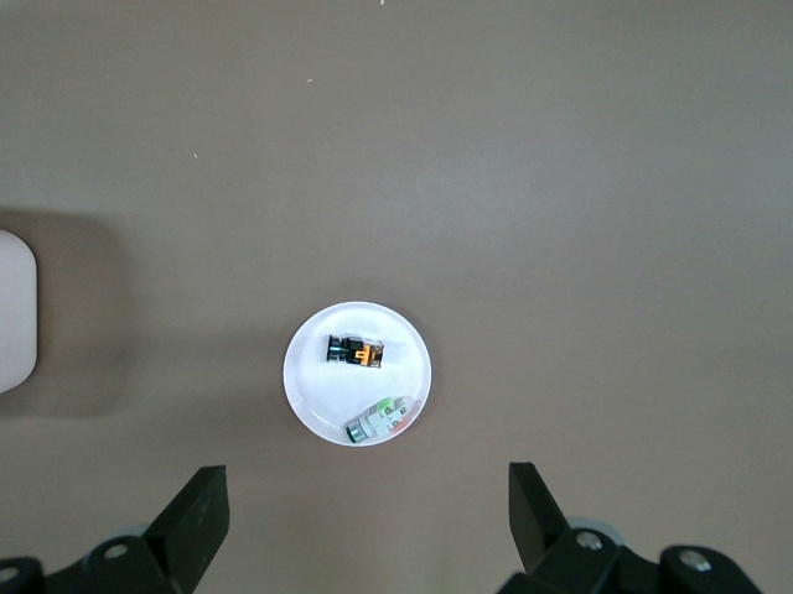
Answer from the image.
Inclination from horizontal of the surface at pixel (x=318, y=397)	3 deg
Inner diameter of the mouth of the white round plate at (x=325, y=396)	17.1 centimetres
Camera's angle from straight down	5 deg
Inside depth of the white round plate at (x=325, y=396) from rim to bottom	1.4 centimetres
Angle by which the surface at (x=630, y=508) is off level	0 deg
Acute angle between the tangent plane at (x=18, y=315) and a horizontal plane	80 deg
